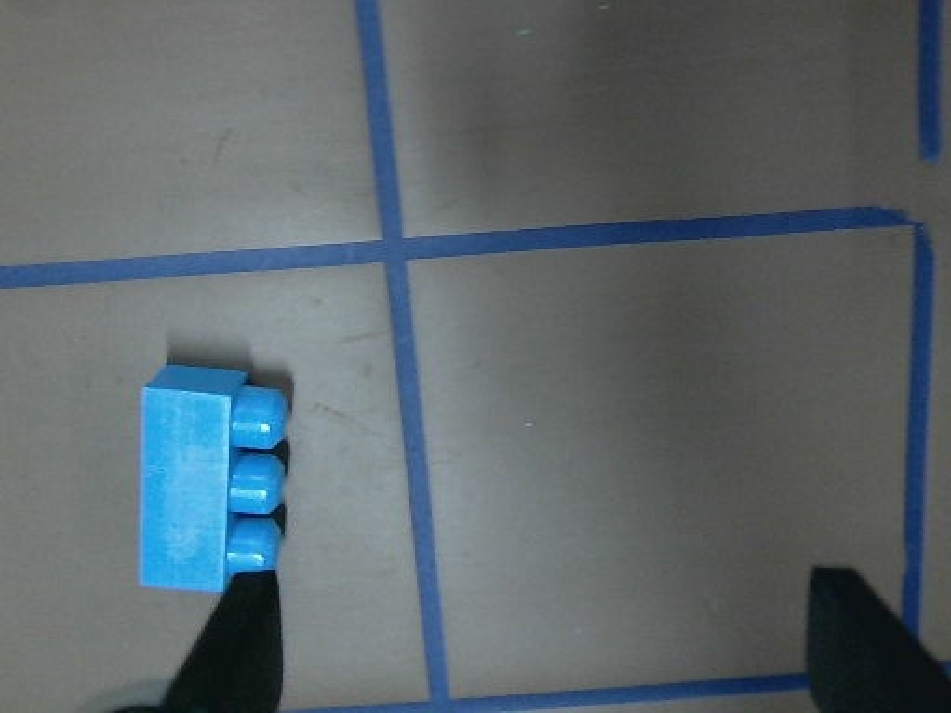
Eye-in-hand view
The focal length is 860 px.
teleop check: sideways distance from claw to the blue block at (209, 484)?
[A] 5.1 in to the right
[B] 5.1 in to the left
B
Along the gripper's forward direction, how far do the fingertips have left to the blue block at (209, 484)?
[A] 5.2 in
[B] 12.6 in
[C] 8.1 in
C
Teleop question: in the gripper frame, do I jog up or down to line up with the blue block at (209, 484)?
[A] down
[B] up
A
